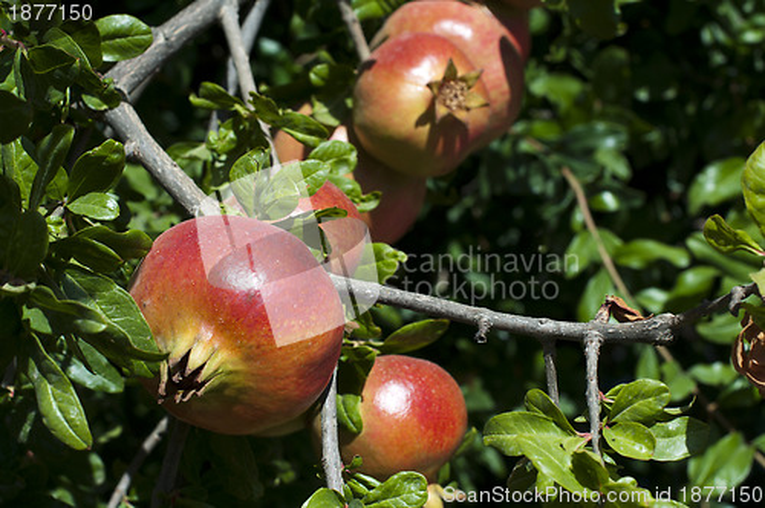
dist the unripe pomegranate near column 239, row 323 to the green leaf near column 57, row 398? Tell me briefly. About 0.069 m.
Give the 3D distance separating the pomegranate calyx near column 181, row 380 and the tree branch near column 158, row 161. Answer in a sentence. That's roughly 0.103 m.
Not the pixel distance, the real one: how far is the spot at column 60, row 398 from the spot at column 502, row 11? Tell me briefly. Straight line: 0.341 m.
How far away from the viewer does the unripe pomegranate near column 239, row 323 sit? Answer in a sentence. I'd say 0.436 m.
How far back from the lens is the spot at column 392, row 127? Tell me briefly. Around 0.575 m.
